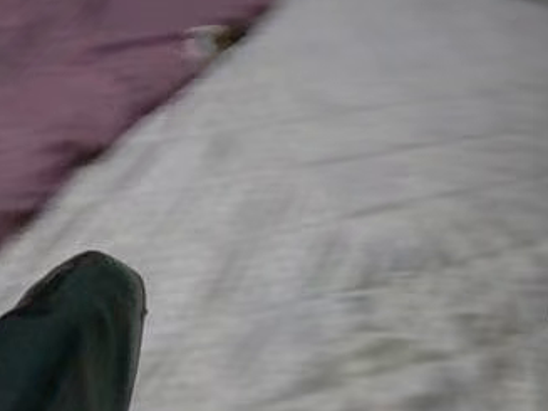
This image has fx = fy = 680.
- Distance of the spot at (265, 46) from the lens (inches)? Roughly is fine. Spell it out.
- Thirty-nine inches
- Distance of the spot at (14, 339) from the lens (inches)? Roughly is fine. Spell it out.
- Three inches
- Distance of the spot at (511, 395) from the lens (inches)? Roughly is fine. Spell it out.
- Twenty-one inches
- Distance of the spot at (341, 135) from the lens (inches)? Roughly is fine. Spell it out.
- Thirty-three inches
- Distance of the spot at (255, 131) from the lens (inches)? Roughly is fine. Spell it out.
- Thirty-two inches
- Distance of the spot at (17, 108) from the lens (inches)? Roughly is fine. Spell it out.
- Thirty inches
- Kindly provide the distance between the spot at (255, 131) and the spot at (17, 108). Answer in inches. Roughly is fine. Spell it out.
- Ten inches
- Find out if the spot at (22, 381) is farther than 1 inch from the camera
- Yes
